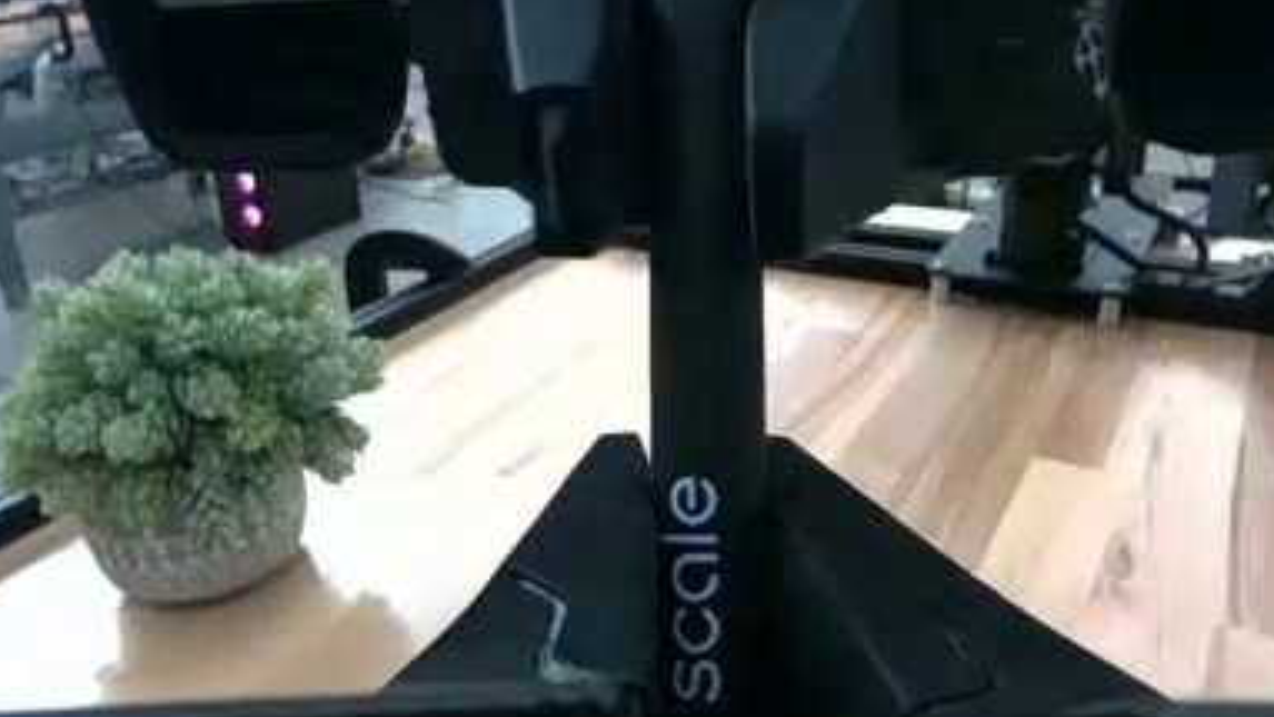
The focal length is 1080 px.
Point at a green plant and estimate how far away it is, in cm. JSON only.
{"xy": [198, 368], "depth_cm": 41.3}
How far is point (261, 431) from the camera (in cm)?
40.3
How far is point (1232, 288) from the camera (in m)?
0.657
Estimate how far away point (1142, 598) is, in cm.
42.5
